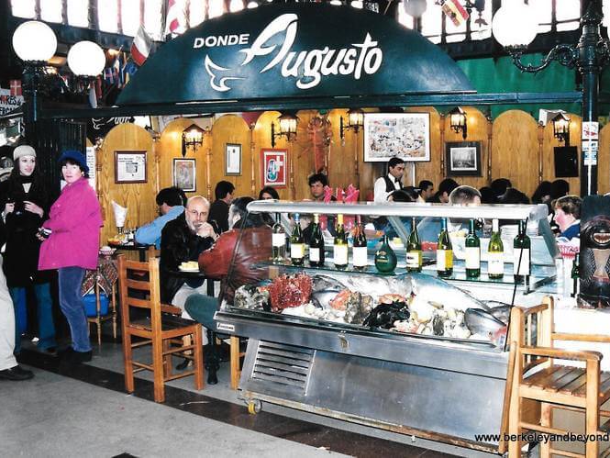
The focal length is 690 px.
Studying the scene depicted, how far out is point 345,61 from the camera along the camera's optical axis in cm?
589

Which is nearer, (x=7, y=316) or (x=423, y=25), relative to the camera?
(x=7, y=316)

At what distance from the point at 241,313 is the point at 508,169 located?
9443 millimetres

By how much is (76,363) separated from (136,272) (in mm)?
1217

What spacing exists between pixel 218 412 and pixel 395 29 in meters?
3.39

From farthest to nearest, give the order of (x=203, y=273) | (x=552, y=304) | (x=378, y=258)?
(x=203, y=273) > (x=378, y=258) > (x=552, y=304)

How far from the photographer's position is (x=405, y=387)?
162 inches

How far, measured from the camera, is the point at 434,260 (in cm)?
472

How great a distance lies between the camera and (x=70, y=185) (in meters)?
6.23

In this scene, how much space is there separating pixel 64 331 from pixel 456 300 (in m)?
4.81

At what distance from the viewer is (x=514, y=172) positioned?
12963 mm

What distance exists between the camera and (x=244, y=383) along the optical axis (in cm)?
478

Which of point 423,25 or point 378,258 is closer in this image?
point 378,258

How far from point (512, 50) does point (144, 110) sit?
3468mm

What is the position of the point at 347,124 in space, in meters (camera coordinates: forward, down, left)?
(14.33, -2.18, -0.88)

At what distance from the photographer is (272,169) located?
13.1 m

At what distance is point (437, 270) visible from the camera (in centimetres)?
440

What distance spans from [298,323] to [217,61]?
9.78 ft

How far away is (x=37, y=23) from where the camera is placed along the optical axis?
6896 mm

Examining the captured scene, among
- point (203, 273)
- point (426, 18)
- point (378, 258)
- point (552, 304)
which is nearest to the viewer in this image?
point (552, 304)

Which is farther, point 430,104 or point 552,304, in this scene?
point 430,104

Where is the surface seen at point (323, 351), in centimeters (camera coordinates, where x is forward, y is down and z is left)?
(451, 81, -12)

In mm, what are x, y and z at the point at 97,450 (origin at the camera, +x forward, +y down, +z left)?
(4223, 1358, 1274)
